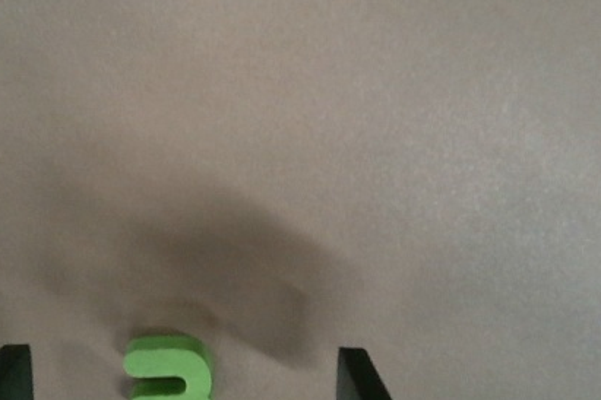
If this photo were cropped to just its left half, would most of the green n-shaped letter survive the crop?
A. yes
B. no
A
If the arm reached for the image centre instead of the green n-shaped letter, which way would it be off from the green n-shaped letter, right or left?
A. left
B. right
B
